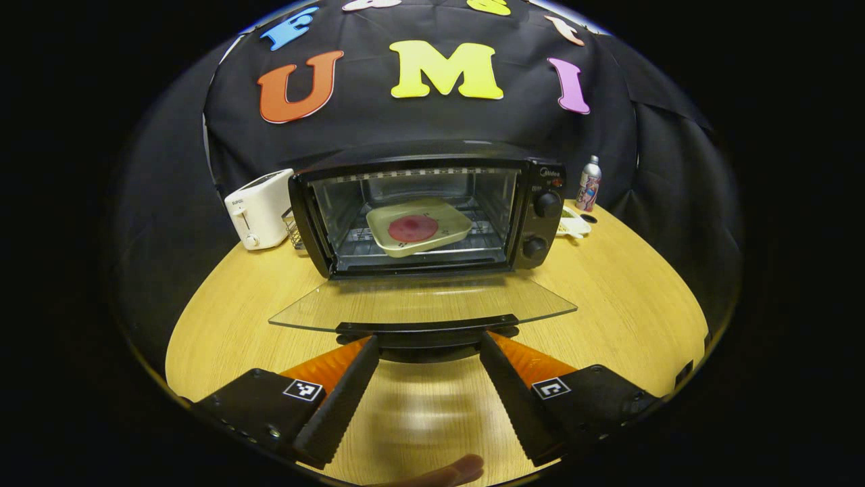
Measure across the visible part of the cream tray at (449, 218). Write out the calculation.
Real span: about 13.9 cm
Opposite edges: (373, 236), (464, 215)
Span in pixels = sqrt((464 - 373)^2 + (236 - 215)^2) = 93 px
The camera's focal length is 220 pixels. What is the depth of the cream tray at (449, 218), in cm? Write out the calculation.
Depth = focal length * real span / span in pixels = 220 * 13.9 / 93 = 32.9 cm
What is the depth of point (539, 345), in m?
0.193
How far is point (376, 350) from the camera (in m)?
0.133
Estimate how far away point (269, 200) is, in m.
0.337
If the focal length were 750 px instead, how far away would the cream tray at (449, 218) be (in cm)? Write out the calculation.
Depth = focal length * real span / span in pixels = 750 * 13.9 / 93 = 112.1 cm
